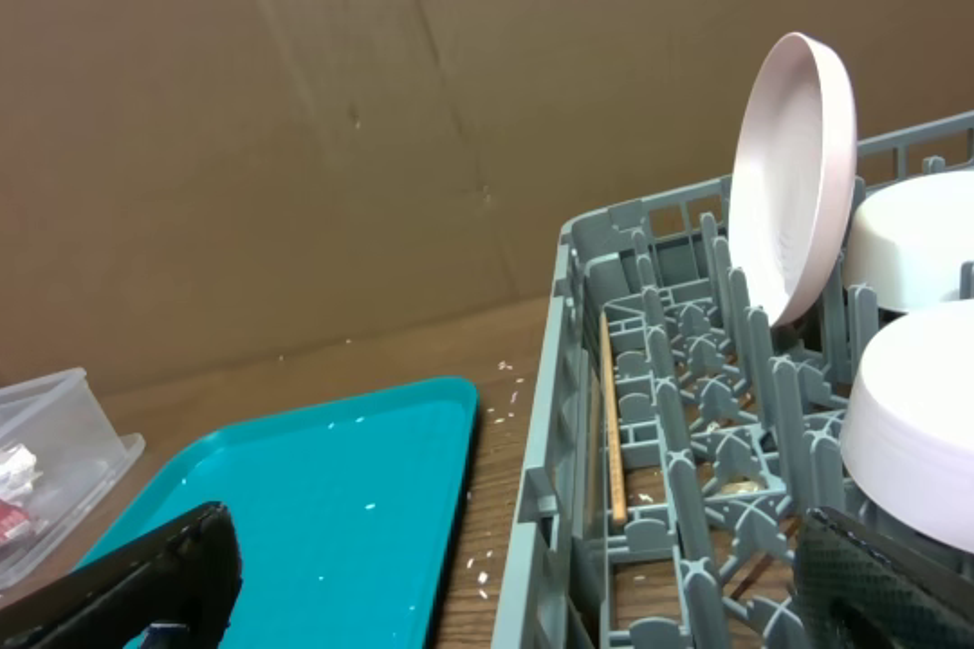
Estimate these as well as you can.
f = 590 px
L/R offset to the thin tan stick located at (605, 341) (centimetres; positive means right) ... +7.0
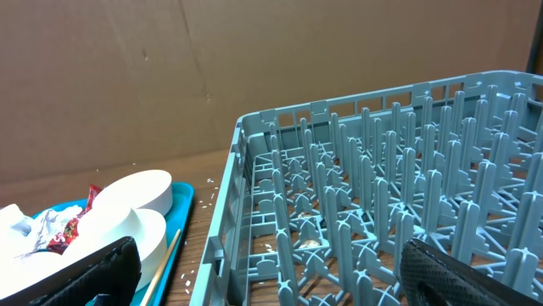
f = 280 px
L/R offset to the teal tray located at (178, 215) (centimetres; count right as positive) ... -14.2
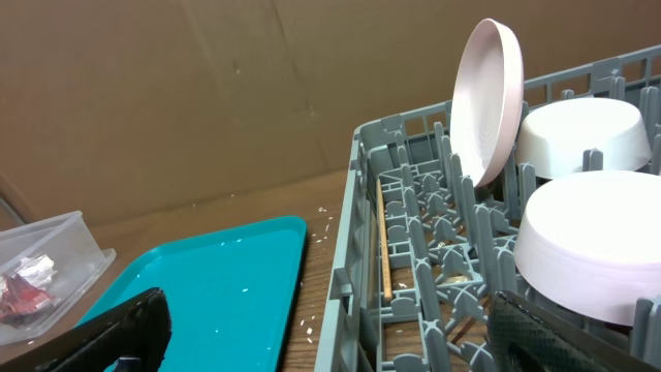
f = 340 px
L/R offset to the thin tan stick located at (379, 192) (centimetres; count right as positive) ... +7.1
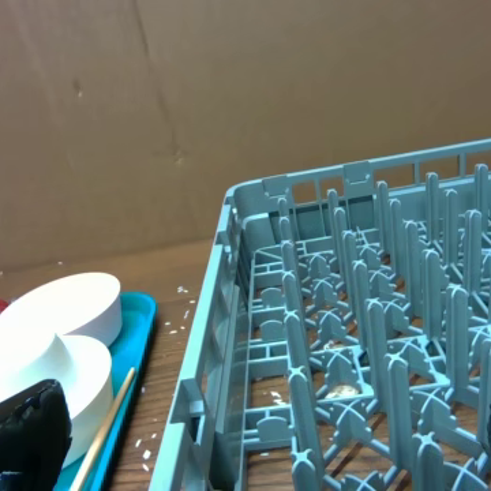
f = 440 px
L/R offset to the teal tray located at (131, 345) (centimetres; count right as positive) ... -14.2
